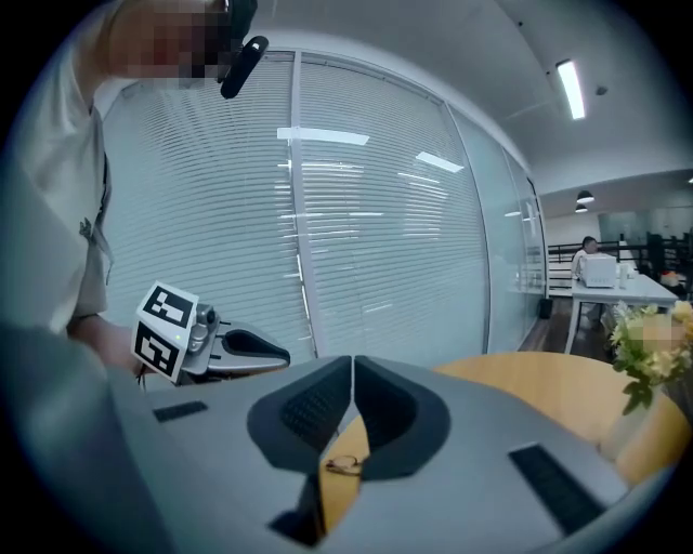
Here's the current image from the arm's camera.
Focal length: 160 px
Distance of the spot at pixel (430, 321) from the lens? 70.7 cm
The spot at pixel (413, 351) or the spot at pixel (302, 334), which one's closer? the spot at pixel (302, 334)
What depth does the camera see the spot at pixel (306, 312) at? 50.2 cm
At what distance from the camera does the spot at pixel (363, 152) appear? 56.7 cm
